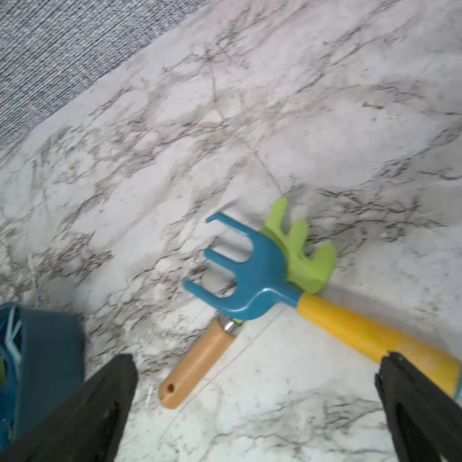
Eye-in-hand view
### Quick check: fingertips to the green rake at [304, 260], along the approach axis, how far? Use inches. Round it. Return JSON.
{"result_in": 5}

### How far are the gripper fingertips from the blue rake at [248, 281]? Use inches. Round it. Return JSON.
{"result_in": 5}

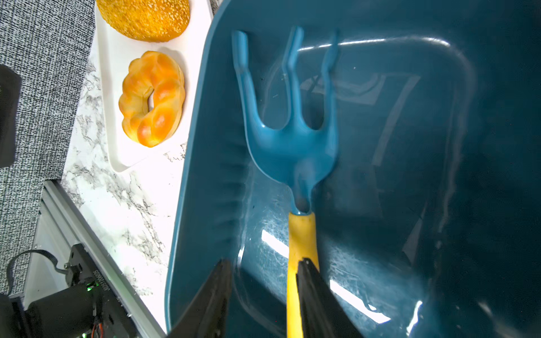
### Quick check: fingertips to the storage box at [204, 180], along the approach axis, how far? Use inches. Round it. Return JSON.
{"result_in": 2}

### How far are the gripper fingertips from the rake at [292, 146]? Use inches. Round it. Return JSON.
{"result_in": 3}

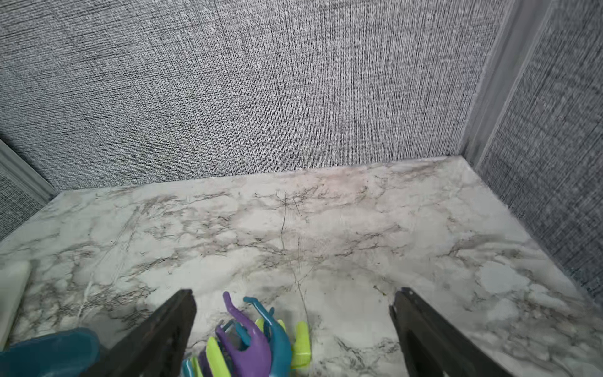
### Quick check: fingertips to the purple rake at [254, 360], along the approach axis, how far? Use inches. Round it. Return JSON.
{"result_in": 3}

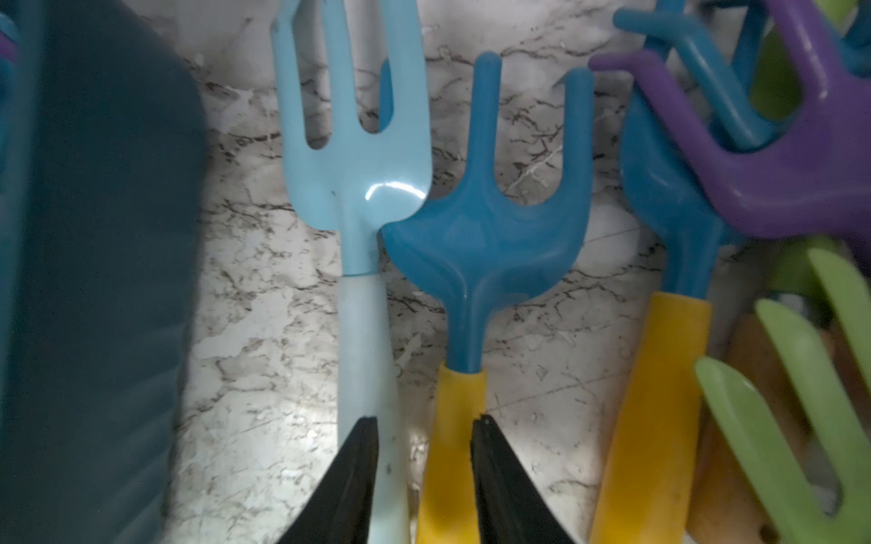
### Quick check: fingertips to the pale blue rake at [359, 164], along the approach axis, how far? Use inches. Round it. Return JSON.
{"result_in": 2}

